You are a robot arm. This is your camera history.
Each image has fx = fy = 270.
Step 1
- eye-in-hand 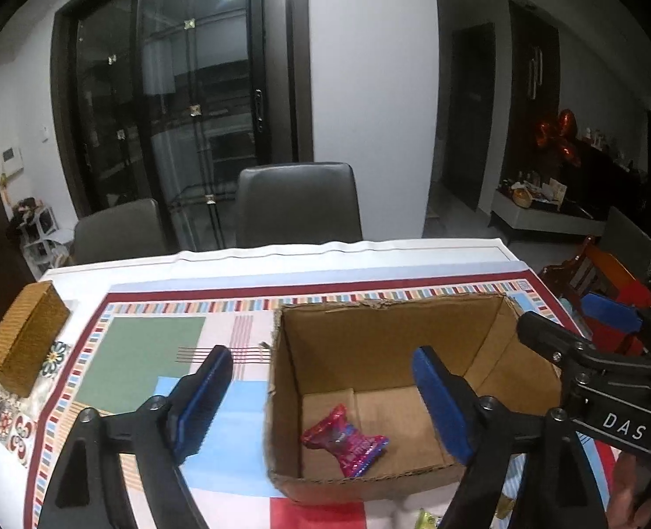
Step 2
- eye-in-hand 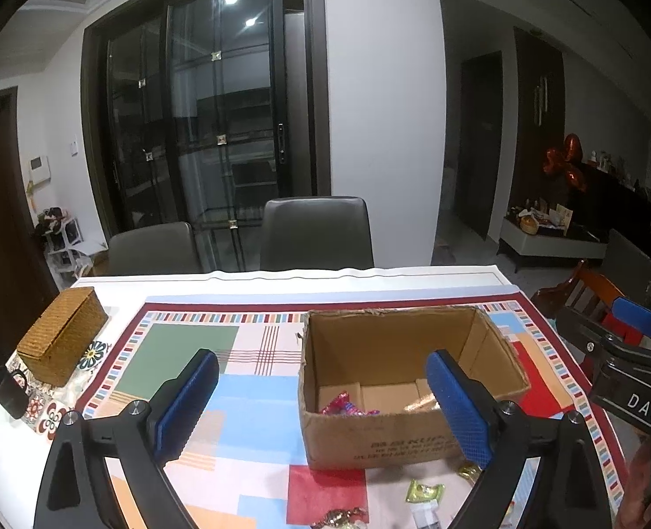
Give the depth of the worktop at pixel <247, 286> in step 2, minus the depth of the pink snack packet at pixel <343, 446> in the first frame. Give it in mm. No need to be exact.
426 millimeters
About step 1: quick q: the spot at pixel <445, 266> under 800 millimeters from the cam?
Yes
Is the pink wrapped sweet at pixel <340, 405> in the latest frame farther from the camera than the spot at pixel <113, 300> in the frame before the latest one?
No
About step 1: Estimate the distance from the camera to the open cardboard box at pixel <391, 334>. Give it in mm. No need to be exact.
About 248 millimeters
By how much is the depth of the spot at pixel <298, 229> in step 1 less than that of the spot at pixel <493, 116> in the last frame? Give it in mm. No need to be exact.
1279 millimeters
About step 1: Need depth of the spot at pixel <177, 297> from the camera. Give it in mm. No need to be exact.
About 458 millimeters
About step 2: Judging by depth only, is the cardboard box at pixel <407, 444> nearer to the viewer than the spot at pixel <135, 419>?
No
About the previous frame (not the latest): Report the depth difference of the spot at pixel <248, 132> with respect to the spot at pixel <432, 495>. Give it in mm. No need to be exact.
About 1021 millimeters
